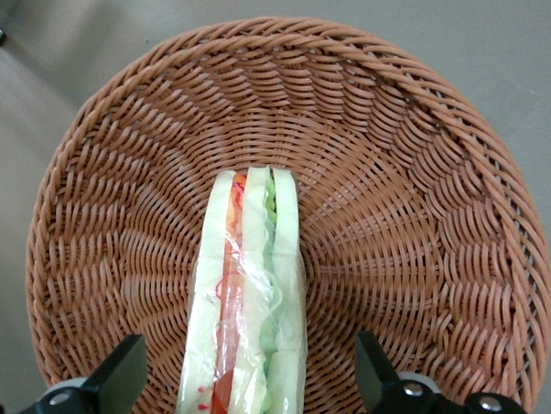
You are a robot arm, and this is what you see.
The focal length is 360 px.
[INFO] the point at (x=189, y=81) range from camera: 216 mm.
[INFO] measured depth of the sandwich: 157 mm.
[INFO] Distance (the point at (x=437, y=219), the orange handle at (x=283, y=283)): No orange handle in this image.
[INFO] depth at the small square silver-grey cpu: Not in the image.
